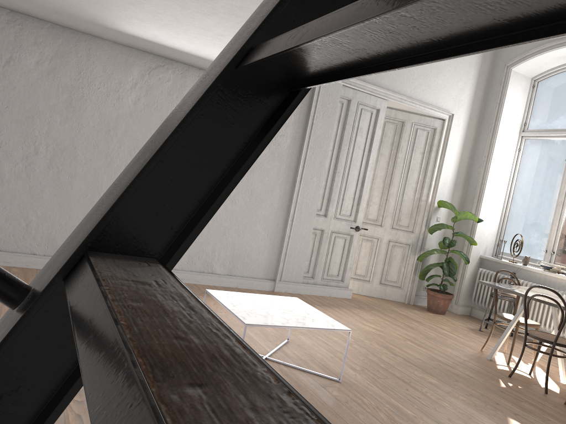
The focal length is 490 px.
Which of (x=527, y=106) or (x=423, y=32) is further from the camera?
(x=527, y=106)

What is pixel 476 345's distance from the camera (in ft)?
18.4

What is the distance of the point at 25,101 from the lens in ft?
15.9

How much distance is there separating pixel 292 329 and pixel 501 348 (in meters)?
2.69

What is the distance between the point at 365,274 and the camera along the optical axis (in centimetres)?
737

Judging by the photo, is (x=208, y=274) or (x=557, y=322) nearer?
(x=557, y=322)

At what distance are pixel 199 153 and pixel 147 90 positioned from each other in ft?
17.1

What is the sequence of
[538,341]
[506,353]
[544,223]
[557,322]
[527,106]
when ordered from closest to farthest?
1. [557,322]
2. [506,353]
3. [538,341]
4. [544,223]
5. [527,106]

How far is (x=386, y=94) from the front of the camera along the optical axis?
22.1 ft

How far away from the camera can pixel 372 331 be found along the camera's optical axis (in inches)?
208

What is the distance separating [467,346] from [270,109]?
5.61 m

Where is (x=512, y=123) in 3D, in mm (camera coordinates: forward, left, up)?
(7394, -3456, 1402)

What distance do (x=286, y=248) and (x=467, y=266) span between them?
116 inches

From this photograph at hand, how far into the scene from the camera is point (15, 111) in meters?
4.81

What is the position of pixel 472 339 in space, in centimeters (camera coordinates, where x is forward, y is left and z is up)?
(589, -228, -148)

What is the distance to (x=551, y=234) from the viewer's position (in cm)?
679

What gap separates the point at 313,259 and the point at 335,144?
1.56m

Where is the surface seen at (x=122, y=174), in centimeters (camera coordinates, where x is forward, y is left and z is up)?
(48, 16, 4)

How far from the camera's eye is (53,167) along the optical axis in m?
5.03

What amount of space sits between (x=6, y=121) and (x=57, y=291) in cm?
511

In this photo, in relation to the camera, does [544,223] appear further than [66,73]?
Yes

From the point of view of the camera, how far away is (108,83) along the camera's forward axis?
5147 millimetres

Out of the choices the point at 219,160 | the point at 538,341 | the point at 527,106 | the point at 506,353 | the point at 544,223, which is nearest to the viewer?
the point at 219,160
